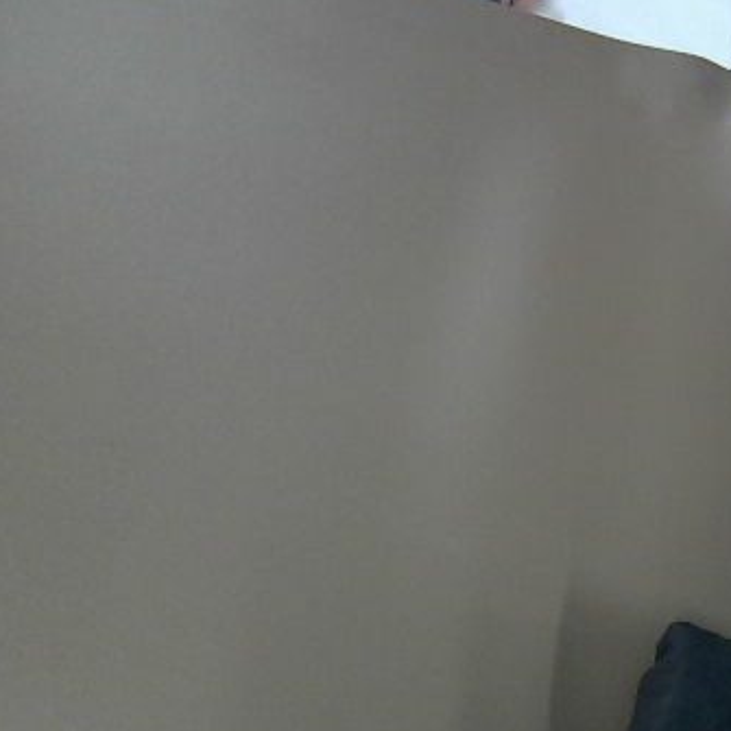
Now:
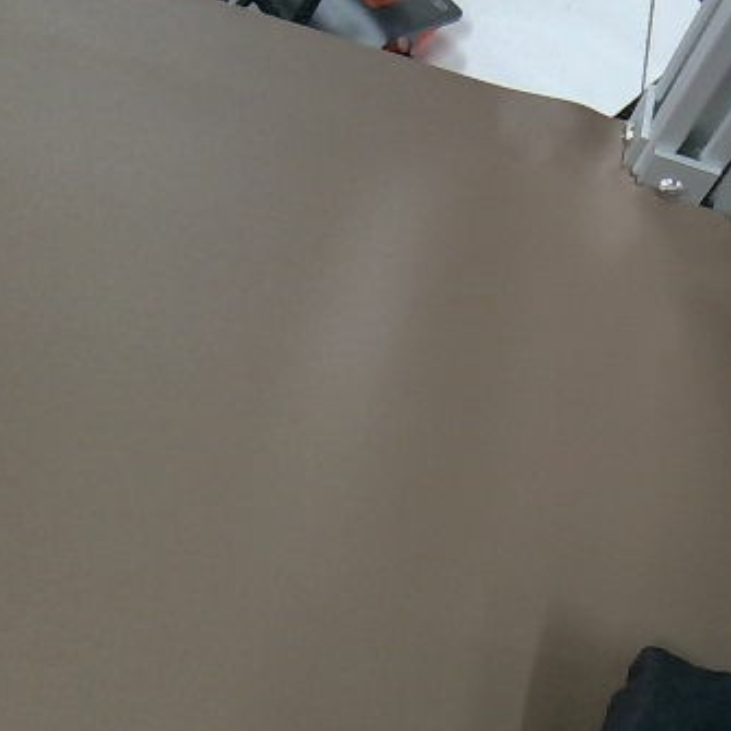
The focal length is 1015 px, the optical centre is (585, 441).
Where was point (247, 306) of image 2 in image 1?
[372, 269]
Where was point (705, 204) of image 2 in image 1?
out of view
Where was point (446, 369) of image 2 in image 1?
[574, 334]
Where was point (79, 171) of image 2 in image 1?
[198, 130]
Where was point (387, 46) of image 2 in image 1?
[489, 3]
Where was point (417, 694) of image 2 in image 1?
[561, 670]
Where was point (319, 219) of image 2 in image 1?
[441, 178]
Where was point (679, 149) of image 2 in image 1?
out of view
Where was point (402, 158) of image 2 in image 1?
[522, 114]
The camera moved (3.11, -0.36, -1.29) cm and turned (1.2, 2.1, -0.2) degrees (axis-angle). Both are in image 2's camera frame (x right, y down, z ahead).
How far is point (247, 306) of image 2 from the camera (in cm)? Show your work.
Match in image 1: (372, 269)
Lens distortion: small
Without the rotation = (372, 269) rotated by (-1.2, -2.1, 0.2) degrees = (334, 289)
Disparity in x = 334 - 247 = 87 px
Pixels from centre = 334 - 585 = -251 px
Depth = (focal length × move right - pixels from centre × move ahead) / disparity = (1015 × 3.11 - (-251) × (-1.29)) / 87 = (3156.65 - 323.79) / 87 = 2832.86 / 87 = 32.6 cm
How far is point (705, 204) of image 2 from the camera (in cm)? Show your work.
Match in image 1: out of view, so can't triangulate
Depth ≈ 39.6 cm
